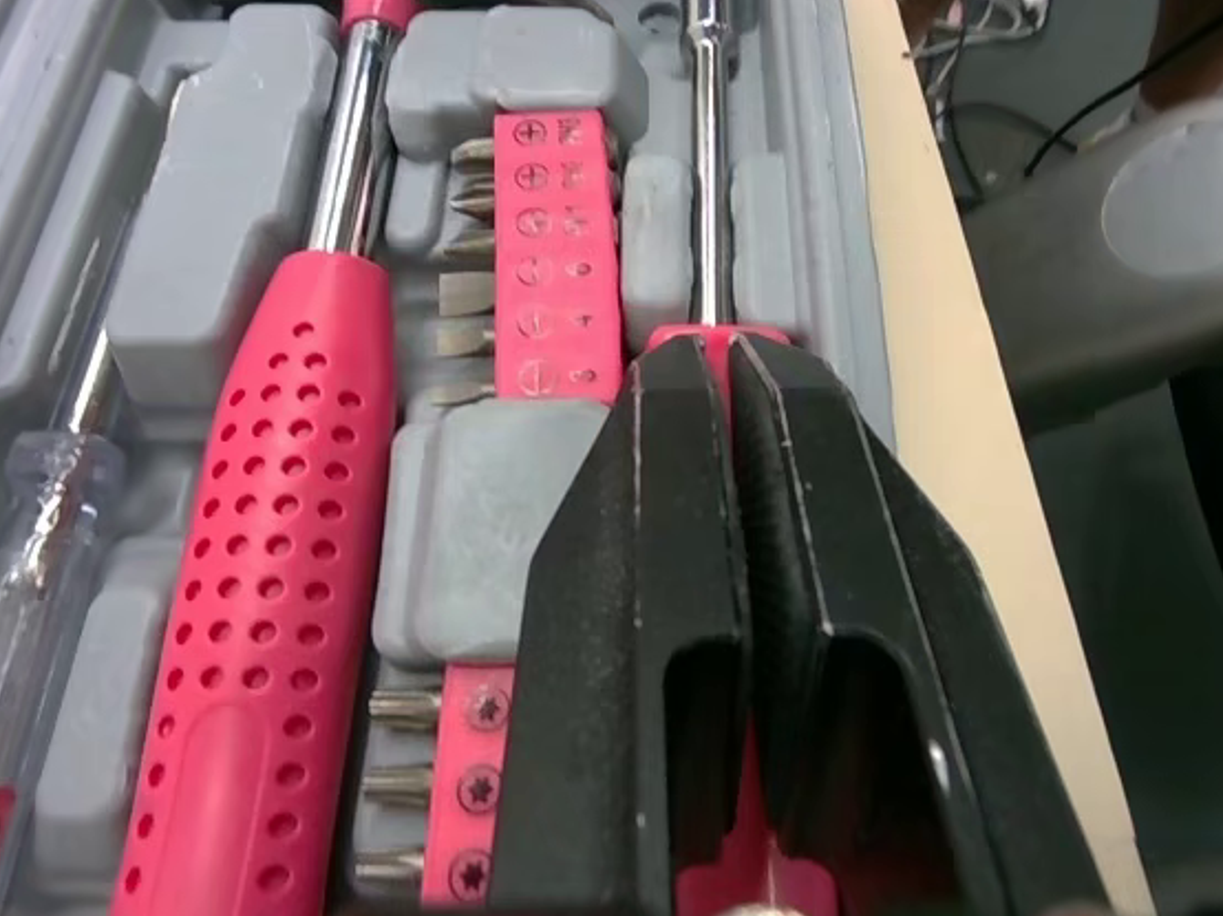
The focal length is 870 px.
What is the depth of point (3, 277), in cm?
11.2
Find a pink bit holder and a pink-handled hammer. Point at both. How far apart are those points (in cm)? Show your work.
Pink bit holder: at (528, 235), depth ≈ 11.7 cm
Pink-handled hammer: at (321, 413), depth ≈ 10.3 cm
Difference in the image plane ≈ 3.3 cm
Depth difference = 11.7 − 10.3 = 1.4 cm
Straight-line distance = √(difference in the image plane² + depth difference²) = √(3.3² + 1.4²) = 3.6 cm
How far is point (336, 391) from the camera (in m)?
0.10
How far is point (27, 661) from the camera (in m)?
0.09
